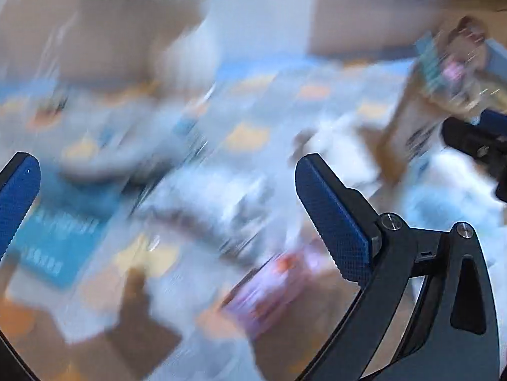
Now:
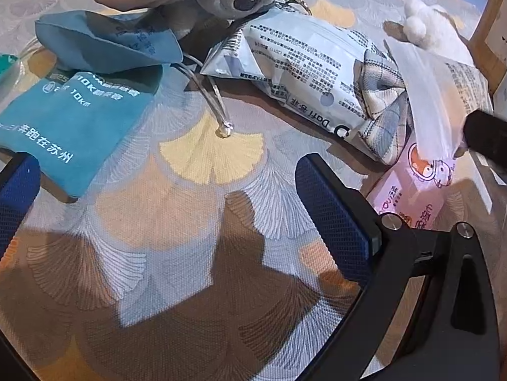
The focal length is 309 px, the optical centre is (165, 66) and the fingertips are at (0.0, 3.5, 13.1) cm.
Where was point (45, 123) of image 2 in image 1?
[43, 244]
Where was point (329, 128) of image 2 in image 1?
[216, 246]
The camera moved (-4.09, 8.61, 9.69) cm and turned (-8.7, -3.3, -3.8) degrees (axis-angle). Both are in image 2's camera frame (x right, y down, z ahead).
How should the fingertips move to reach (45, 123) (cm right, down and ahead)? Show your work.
Same point in image 1: (43, 244)
Lens distortion: too large to triangulate
Depth ≈ 14.6 cm
Right of the camera ≈ -6.1 cm
Down from the camera ≈ 2.9 cm
From the fingertips = (right, down, depth) - fingertips = (-6.1, 2.9, 14.6) - (0.0, 3.5, 13.1) = (-6.1, -0.6, 1.5) cm
Between the fingers? no
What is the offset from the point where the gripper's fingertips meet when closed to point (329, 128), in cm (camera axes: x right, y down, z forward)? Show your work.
Same point in image 1: (216, 246)
Lens distortion: too large to triangulate
Depth ≈ 15.5 cm
Right of the camera ≈ 9.3 cm
Down from the camera ≈ 3.5 cm
From the fingertips = (right, down, depth) - fingertips = (9.3, 3.5, 15.5) - (0.0, 3.5, 13.1) = (9.3, 0.0, 2.4) cm
Between the fingers? no
